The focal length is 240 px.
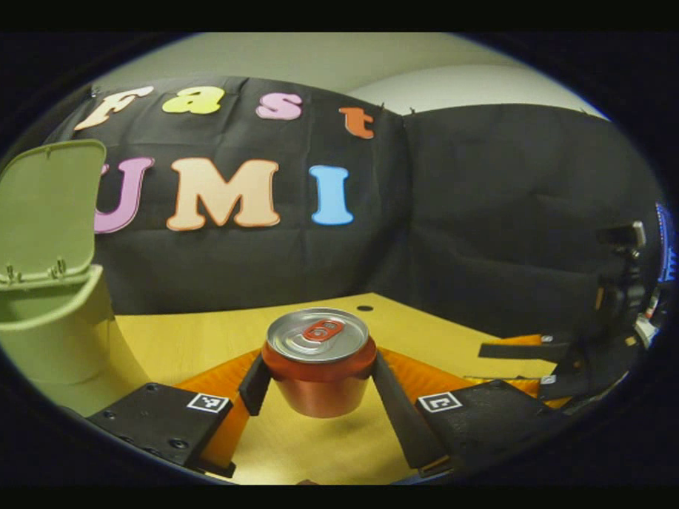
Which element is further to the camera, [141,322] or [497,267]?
[497,267]

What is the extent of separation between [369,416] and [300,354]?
306 mm

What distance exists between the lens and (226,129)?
0.66m

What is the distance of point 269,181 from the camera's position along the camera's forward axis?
76.7 centimetres

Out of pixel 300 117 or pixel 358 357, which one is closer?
pixel 358 357

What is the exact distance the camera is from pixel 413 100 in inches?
48.60

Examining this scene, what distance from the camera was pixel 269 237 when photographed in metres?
0.79

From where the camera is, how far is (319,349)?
0.390 ft

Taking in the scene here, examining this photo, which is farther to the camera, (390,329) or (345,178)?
(345,178)

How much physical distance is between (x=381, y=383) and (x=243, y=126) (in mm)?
941

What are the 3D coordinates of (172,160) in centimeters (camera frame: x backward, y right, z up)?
(-57.0, -55.2, 36.8)

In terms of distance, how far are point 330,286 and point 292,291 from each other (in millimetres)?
162

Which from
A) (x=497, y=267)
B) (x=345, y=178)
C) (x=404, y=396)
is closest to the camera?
(x=404, y=396)

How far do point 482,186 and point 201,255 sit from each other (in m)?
1.05

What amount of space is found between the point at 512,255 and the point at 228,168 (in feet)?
3.54

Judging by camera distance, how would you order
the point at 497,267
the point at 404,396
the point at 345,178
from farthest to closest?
the point at 345,178 → the point at 497,267 → the point at 404,396

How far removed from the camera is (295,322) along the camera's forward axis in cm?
14.2

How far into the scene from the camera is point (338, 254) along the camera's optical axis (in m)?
0.92

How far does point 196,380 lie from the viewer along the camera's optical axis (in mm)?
86

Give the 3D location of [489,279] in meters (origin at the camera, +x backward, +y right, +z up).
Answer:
(-0.751, 0.578, -0.101)

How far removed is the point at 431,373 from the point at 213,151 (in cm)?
87.6

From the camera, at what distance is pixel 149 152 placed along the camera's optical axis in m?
0.51

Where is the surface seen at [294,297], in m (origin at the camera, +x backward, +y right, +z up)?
(-0.872, -0.174, -0.187)
